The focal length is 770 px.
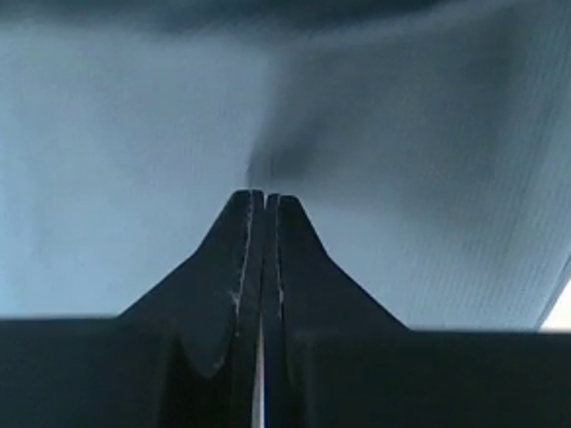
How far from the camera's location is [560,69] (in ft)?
0.403

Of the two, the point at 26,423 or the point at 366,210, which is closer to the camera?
the point at 26,423

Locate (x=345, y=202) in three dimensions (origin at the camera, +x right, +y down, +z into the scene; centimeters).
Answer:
(1.2, -0.3, 15.4)

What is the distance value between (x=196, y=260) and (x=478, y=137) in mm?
59

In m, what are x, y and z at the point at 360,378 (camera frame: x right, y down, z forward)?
(0.003, 0.007, 0.035)

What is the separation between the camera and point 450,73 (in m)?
0.129

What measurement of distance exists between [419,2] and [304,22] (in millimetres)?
17

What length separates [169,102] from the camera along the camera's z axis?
150 millimetres

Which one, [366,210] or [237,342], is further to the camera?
[366,210]

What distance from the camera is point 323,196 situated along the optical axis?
15.5 cm

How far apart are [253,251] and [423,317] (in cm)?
7.1

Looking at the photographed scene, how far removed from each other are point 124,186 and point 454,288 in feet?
0.241

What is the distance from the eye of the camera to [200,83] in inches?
5.70

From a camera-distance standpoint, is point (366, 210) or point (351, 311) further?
point (366, 210)

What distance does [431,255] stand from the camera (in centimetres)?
15.7

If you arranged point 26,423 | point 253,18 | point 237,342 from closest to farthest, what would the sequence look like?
point 26,423 → point 237,342 → point 253,18

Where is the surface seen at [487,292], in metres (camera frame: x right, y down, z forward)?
(0.041, 0.016, 0.159)

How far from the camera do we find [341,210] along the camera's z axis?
0.512 ft

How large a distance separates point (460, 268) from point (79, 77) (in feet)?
0.283

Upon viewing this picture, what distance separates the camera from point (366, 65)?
13.3 cm

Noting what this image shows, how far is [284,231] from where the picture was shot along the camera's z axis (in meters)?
0.119

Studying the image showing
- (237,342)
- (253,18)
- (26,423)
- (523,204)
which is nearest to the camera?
(26,423)
